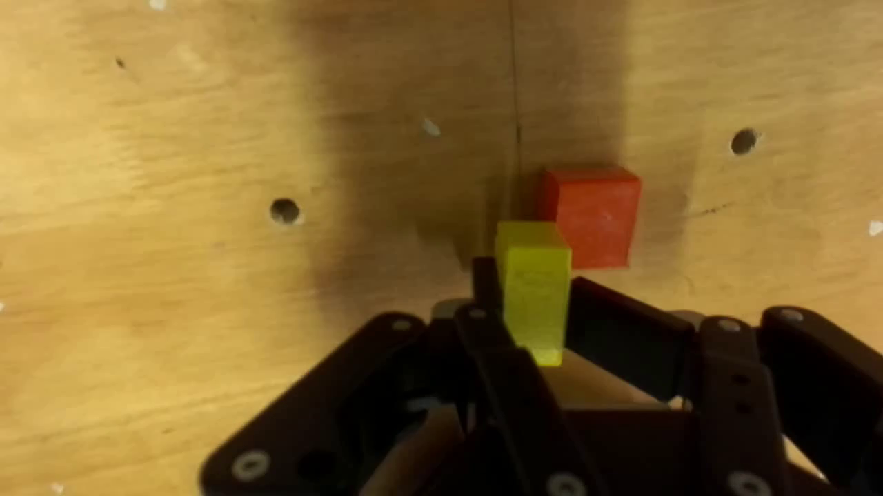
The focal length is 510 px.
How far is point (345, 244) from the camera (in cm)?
17.5
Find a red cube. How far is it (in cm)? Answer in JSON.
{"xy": [599, 222], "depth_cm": 16.3}
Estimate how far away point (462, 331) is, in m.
0.118
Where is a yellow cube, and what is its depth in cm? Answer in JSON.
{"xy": [536, 295], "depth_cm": 14.3}
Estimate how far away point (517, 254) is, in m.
0.141
